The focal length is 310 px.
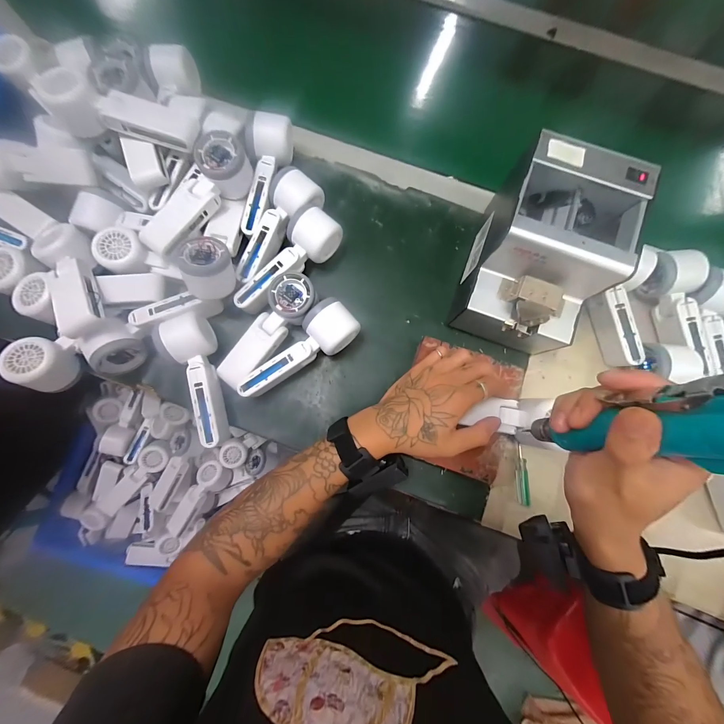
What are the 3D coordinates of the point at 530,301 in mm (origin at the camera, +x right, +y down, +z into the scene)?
(179, -63, 327)

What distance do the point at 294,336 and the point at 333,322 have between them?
0.272ft

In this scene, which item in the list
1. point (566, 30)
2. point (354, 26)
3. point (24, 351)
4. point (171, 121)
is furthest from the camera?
point (354, 26)

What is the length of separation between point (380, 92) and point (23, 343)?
853mm

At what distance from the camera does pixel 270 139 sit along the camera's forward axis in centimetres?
40.1

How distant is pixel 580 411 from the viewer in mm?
232

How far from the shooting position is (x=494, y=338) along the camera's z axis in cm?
42.0

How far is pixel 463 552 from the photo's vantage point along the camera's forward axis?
1.662 ft

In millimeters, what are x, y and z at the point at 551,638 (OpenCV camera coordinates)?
(373, 543, 608)

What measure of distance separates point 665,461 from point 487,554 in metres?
0.392

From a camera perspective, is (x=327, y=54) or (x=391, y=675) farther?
(x=327, y=54)

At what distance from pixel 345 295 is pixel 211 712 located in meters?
0.404

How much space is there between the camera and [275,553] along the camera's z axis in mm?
322

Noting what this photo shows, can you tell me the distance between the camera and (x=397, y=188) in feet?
1.453

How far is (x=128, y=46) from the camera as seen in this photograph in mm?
407

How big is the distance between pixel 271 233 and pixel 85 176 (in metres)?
0.231

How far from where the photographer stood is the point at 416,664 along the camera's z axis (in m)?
0.262

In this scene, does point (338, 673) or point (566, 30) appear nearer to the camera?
point (338, 673)

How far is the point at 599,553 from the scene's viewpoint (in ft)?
0.817

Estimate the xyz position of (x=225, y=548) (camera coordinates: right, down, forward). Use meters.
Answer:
(-0.134, 0.183, 0.304)

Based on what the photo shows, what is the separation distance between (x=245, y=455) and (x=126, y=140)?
54.7 centimetres

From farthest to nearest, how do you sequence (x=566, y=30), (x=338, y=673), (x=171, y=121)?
(x=566, y=30), (x=171, y=121), (x=338, y=673)

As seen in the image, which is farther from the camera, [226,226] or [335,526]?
[335,526]
